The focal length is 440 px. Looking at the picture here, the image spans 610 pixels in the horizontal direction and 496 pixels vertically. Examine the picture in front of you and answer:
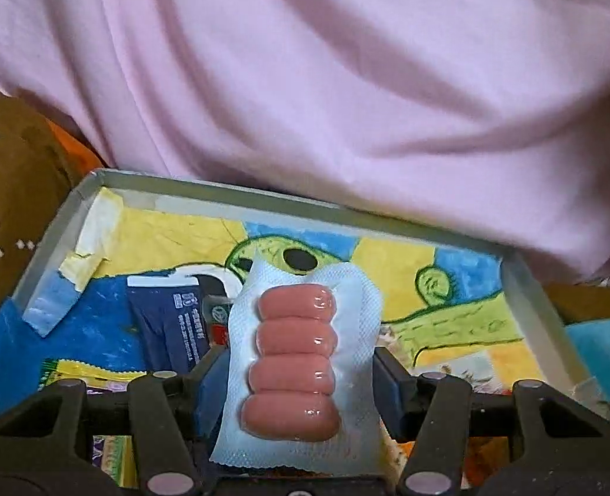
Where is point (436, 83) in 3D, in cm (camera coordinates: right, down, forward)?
(10.2, -12.8, 31.4)

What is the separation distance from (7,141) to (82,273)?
0.094 m

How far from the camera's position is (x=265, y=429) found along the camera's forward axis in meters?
0.136

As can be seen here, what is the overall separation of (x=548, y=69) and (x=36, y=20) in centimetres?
42.9

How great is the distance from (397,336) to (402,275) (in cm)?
6.1

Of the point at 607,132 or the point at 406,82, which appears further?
the point at 607,132

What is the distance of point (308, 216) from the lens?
1.084ft

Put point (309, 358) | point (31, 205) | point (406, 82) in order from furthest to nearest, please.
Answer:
point (406, 82)
point (31, 205)
point (309, 358)

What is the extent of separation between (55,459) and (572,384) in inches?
12.07

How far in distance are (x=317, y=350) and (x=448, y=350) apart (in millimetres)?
168

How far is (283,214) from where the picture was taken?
328 millimetres

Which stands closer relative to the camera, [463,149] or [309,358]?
[309,358]

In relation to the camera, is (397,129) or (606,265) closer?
(397,129)

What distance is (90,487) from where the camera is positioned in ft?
0.178

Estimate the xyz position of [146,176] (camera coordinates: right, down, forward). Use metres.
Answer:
(-0.114, -0.051, 0.300)

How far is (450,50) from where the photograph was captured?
12.25 inches

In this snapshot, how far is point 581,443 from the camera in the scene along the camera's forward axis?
0.063 metres

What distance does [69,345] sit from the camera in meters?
0.211

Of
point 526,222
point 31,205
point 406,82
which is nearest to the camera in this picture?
point 31,205

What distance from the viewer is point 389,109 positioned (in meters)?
0.324

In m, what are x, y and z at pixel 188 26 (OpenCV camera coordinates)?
(-0.083, -0.159, 0.281)

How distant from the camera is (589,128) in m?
0.360

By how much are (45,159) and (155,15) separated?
13.6 centimetres
